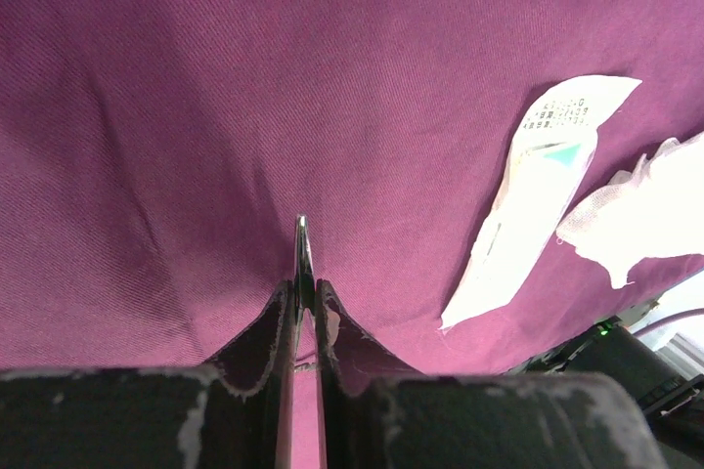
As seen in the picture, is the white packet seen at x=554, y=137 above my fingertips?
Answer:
yes
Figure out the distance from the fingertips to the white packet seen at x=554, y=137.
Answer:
113 millimeters
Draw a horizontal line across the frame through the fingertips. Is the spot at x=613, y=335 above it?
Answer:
no
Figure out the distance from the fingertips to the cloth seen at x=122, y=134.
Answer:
80 millimeters
